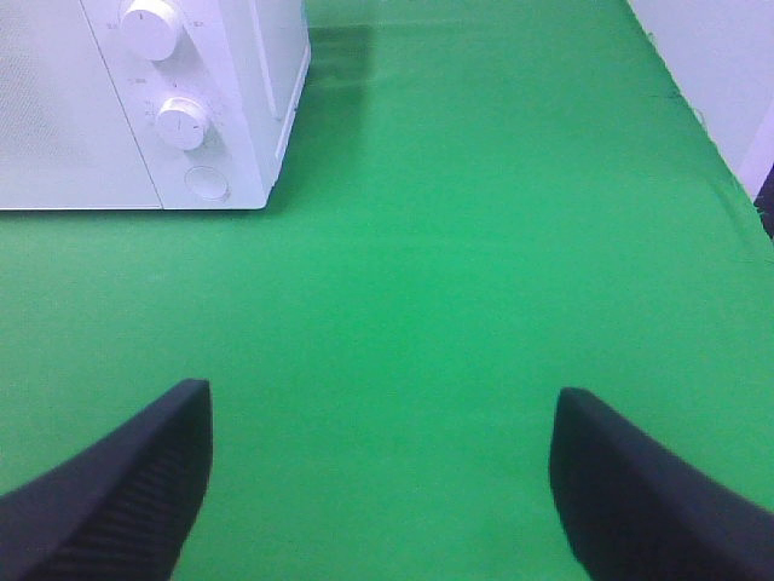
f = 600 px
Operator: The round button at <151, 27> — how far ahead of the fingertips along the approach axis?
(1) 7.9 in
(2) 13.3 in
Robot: 2
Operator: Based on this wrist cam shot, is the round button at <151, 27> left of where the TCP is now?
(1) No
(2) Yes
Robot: 2
